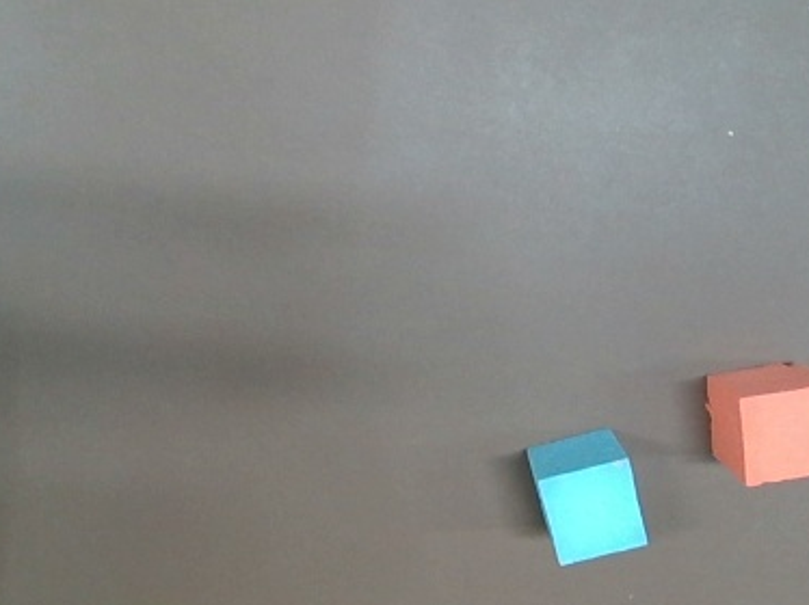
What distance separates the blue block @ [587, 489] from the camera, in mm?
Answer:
Depth: 521 millimeters.
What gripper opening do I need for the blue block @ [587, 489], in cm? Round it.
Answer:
6 centimeters
